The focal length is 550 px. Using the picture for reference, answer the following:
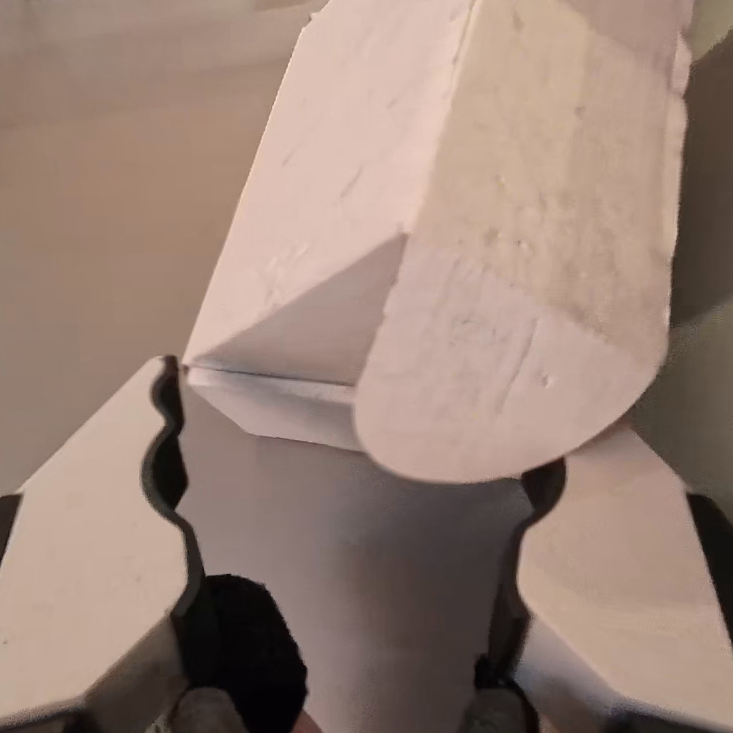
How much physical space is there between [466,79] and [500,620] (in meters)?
0.087

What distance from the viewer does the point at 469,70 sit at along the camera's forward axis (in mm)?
97

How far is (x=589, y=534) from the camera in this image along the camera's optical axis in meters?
0.079

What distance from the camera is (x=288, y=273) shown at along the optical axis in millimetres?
115

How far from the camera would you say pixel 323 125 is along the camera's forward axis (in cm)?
14.4

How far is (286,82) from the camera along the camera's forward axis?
0.199 metres

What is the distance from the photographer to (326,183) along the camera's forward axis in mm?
123

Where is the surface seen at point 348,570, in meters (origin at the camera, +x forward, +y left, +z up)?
(0.180, 0.006, -0.070)

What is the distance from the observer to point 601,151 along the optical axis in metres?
0.101

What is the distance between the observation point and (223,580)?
0.188 meters

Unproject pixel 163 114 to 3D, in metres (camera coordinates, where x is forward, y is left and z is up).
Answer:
(0.306, 0.110, 0.133)

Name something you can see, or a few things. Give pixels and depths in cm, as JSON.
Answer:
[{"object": "white mailer box", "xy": [537, 151], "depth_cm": 9.5}, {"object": "grey table", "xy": [69, 151], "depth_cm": 31.2}]
